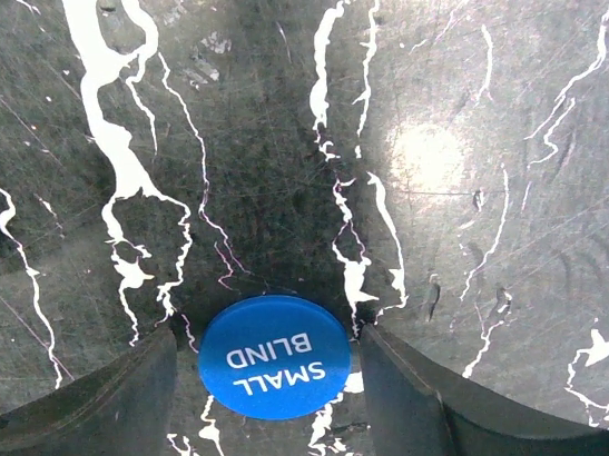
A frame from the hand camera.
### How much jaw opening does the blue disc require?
4.7 cm

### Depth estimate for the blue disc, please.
14.7 cm

